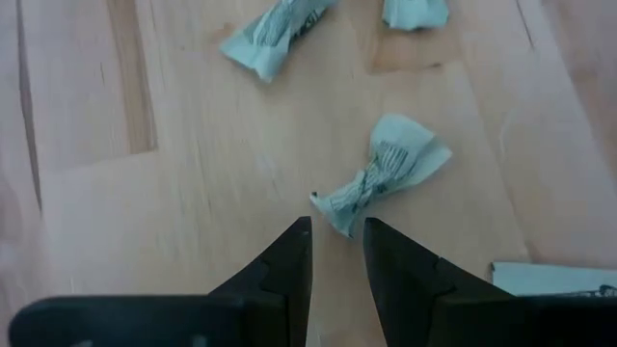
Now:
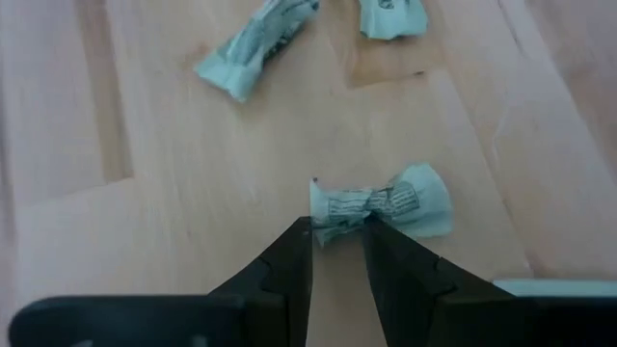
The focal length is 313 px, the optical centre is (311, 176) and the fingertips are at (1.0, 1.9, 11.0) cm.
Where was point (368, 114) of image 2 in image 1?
[385, 100]
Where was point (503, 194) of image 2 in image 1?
[507, 185]
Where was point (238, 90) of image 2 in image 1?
[265, 70]
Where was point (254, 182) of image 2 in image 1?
[274, 160]
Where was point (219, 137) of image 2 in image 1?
[242, 114]
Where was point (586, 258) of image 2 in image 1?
[580, 248]
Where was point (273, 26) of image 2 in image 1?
[300, 10]
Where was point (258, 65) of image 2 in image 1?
[286, 46]
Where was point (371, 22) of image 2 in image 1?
[393, 11]
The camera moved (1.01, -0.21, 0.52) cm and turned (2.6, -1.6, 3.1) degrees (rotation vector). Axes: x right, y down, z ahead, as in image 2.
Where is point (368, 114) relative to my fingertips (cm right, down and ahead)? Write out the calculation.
In image 1: (385, 100)
Lens distortion: small
With the camera's turn undone = (385, 100) rotated by (-2.6, 1.6, -3.1) degrees = (390, 110)
Shift in x = 390 - 368 = 22 px
Pixels from centre = 390 - 311 = 79 px
Depth = (focal length × move right - pixels from centre × move ahead) / shift = (313 × 1.01 - 79 × 0.52) / 22 = (316.13 - 41.08) / 22 = 275.05 / 22 = 12.5 cm
Right of the camera = (x - centre x) × depth / focal length = (368 - 311) × 12.5 / 313 = 2.3 cm
Down from the camera = (y - centre y) × depth / focal length = (114 - 176) × 12.5 / 313 = -2.5 cm
From the fingertips = (right, down, depth) - fingertips = (2.3, -2.5, 12.5) - (1.0, 1.9, 11.0) = (1.3, -4.4, 1.5) cm
Is that point where the fingertips would close? no
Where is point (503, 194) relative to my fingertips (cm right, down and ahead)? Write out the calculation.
In image 1: (507, 185)
Lens distortion: small
With the camera's turn undone = (507, 185) rotated by (-2.6, 1.6, -3.1) degrees = (520, 188)
Shift in x = 520 - 503 = 17 px
Pixels from centre = 520 - 311 = 209 px
Depth = (focal length × move right - pixels from centre × move ahead) / shift = (313 × 1.01 - 209 × 0.52) / 17 = (316.13 - 108.68) / 17 = 207.45 / 17 = 12.2 cm
Right of the camera = (x - centre x) × depth / focal length = (503 - 311) × 12.2 / 313 = 7.5 cm
Down from the camera = (y - centre y) × depth / focal length = (194 - 176) × 12.2 / 313 = 0.7 cm
From the fingertips = (right, down, depth) - fingertips = (7.5, 0.7, 12.2) - (1.0, 1.9, 11.0) = (6.5, -1.2, 1.2) cm
Is that point where the fingertips would close? no
